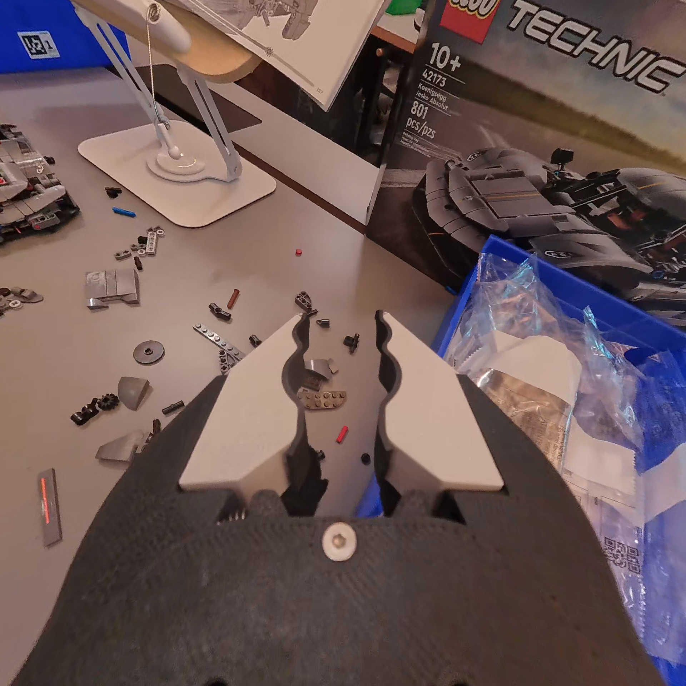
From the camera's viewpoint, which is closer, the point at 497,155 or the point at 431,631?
the point at 431,631

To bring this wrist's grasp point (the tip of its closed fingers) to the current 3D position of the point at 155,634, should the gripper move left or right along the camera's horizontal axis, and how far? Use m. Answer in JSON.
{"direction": "left", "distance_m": 0.026}

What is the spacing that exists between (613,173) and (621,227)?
4.6 cm

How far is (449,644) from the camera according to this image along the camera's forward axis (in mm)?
39

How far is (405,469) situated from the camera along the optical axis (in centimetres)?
6.9

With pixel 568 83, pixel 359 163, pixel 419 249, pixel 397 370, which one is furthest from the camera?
pixel 359 163

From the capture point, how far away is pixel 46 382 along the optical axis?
0.233 m

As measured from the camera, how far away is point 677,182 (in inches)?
8.36

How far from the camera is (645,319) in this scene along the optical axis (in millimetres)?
268

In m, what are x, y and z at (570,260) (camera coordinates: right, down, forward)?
(0.224, -0.081, 0.283)

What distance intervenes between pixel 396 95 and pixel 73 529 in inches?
84.13

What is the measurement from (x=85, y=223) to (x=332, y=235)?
28.6 centimetres

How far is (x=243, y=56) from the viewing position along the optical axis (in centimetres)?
22.6

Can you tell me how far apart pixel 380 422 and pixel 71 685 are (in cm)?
6.4

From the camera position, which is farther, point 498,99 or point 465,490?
point 498,99

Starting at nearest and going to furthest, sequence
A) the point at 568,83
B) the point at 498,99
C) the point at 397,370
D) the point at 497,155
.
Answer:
the point at 397,370 → the point at 568,83 → the point at 498,99 → the point at 497,155

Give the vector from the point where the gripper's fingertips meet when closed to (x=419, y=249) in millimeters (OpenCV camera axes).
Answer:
(99, -107, 224)

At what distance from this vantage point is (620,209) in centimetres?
23.9

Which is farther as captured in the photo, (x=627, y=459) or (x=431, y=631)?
(x=627, y=459)

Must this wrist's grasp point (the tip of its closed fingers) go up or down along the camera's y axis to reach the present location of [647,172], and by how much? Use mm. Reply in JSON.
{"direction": "up", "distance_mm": 114}

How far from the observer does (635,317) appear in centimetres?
27.2

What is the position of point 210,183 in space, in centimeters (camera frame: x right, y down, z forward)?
(-18.4, -22.2, 40.0)

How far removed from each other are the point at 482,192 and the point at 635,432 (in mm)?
246

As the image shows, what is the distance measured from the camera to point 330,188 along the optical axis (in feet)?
1.506

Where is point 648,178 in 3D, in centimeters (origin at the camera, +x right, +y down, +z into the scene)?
(23.3, -12.5, 21.9)

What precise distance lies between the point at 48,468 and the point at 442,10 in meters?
0.454

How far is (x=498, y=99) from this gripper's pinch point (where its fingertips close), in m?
0.245
